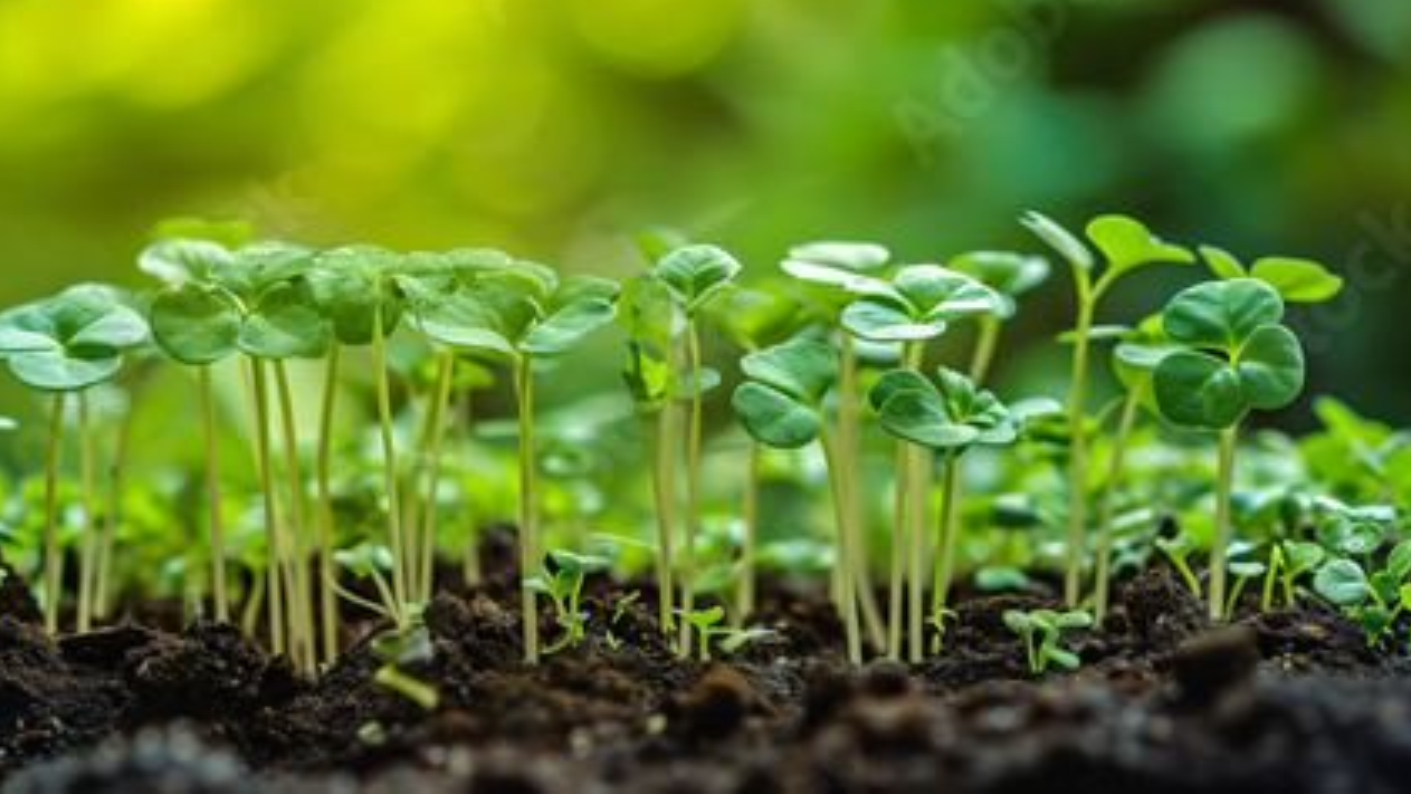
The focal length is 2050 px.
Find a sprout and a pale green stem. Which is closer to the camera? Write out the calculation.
Sprout: pixel (913, 329), depth ≈ 28.1 cm
Pale green stem: pixel (326, 510), depth ≈ 32.8 cm
Depths: 28.1 < 32.8
Answer: sprout
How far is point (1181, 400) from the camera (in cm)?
29.1
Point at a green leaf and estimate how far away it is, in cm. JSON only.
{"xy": [1221, 313], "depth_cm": 29.9}
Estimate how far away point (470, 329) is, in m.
0.291
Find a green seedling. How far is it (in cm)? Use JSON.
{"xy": [692, 299], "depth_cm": 30.1}
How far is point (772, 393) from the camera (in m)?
0.292
